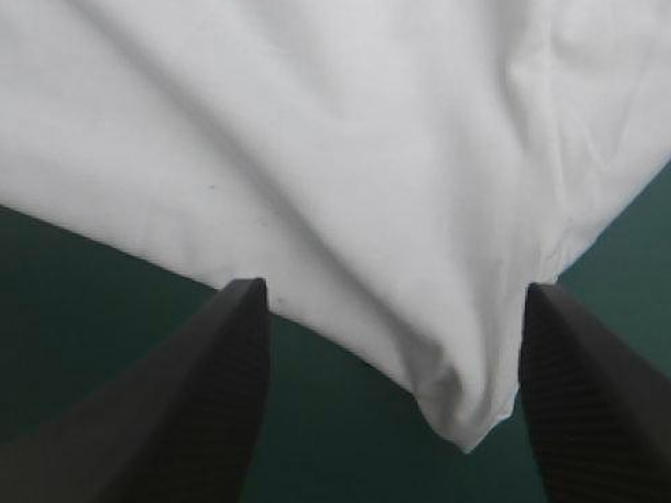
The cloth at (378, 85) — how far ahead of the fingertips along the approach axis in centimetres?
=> It's 12.6 cm.
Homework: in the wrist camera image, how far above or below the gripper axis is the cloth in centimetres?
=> Shift 1.2 cm up to line up.
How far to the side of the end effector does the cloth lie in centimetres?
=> 0.5 cm left or so.
